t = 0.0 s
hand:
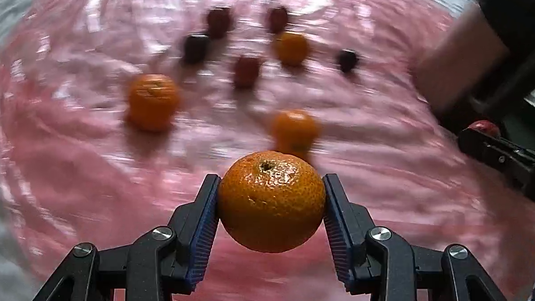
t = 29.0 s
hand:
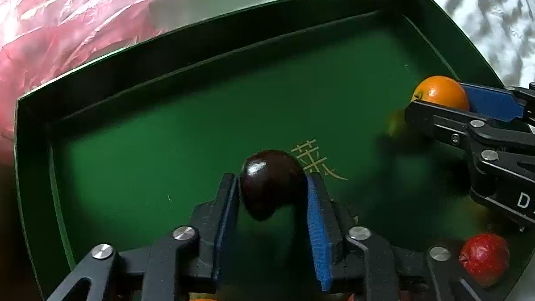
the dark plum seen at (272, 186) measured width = 29 millimeters
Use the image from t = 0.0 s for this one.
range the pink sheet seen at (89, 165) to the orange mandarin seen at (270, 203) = 141 millimeters
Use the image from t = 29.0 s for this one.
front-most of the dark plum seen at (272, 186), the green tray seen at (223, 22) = The dark plum
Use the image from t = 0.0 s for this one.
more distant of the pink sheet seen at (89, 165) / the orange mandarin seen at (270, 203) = The pink sheet
